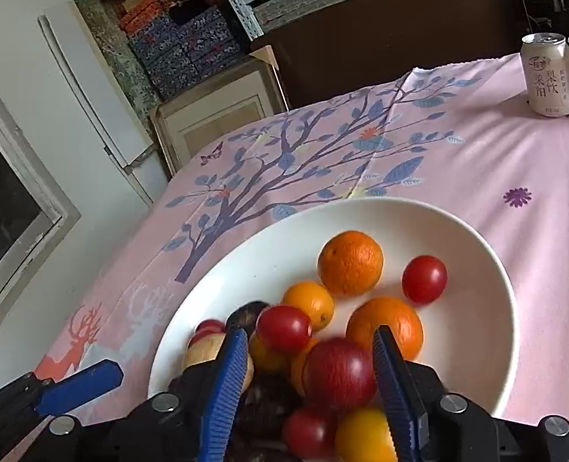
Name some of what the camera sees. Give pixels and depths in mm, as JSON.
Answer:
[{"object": "drink can", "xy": [549, 76], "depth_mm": 283}, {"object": "white round plate", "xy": [479, 360], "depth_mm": 164}]

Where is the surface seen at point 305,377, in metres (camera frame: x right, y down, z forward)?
(0.010, 0.073, 0.168)

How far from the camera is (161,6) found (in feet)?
4.27

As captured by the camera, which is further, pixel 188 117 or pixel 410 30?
pixel 188 117

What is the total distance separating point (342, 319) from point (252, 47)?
1233mm

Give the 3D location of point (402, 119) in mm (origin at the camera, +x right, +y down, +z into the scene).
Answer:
(157, -153, 453)

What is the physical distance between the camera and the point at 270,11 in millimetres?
1137

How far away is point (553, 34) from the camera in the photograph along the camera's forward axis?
278mm

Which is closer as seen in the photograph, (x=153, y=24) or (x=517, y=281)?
(x=517, y=281)

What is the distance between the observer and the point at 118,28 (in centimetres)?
138.0

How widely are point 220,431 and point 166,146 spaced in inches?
62.71

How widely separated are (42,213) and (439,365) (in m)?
1.50

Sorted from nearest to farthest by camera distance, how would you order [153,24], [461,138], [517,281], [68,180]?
[517,281] < [461,138] < [68,180] < [153,24]

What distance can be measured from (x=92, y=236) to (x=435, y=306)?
55.24 inches

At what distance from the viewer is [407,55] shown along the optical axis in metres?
1.02

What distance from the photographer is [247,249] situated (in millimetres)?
324

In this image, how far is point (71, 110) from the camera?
1.24 m

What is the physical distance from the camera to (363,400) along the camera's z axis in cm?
15.4
